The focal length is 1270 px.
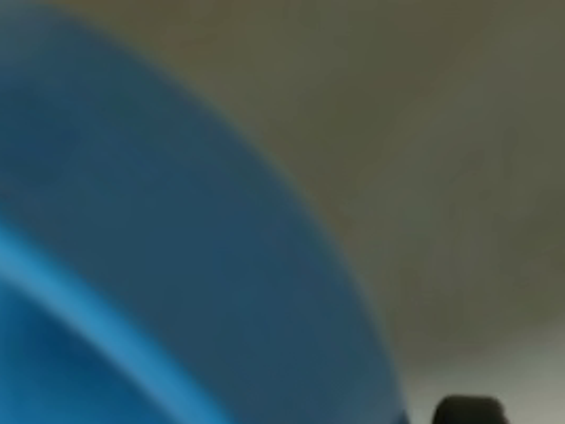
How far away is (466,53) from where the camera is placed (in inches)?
6.76

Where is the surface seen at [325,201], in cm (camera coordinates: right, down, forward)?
(0.6, -0.1, 17.9)

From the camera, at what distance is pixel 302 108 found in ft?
0.581

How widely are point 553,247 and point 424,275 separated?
0.060 feet

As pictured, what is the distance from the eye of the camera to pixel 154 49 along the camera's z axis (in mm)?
179

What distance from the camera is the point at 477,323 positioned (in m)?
0.179

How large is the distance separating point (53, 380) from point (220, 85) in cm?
6.2

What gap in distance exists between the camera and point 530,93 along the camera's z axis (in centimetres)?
17.1

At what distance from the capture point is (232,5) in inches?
6.92

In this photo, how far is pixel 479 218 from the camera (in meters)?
0.176

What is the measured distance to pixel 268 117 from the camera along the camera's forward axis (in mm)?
178

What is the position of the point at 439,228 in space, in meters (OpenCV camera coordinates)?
(0.022, 0.002, 0.177)

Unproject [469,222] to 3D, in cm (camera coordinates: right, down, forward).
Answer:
(2.6, 0.1, 17.6)

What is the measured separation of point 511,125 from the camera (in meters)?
0.173

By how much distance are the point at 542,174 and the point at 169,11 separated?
0.184 feet
